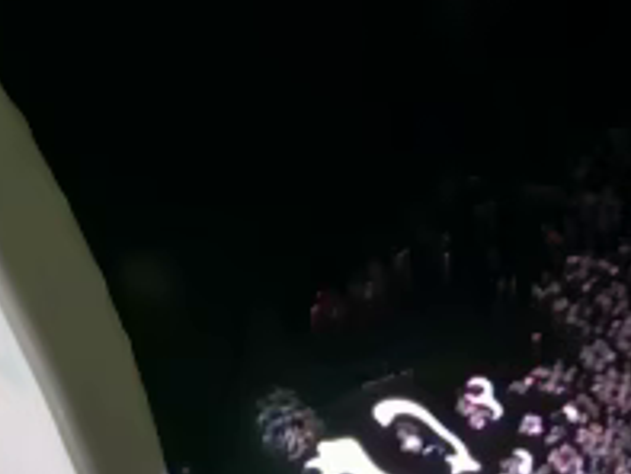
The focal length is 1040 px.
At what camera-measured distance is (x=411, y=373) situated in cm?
11.4

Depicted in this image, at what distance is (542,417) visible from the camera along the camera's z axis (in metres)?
0.113

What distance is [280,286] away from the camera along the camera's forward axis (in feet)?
0.373

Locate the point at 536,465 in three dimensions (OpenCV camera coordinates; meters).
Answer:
(0.024, 0.025, 0.116)

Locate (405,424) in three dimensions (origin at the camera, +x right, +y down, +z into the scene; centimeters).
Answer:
(1.0, 2.1, 11.7)

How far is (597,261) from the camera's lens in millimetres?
106

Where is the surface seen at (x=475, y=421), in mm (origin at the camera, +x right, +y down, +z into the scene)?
(17, 20, 115)

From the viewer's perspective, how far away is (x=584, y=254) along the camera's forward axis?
0.347 ft

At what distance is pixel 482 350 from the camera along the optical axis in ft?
0.367

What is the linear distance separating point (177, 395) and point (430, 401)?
0.096ft

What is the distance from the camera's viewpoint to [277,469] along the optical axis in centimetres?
12.3

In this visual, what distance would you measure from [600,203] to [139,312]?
0.164 feet

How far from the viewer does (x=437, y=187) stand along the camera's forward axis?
10.6 cm

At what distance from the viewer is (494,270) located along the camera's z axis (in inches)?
4.26
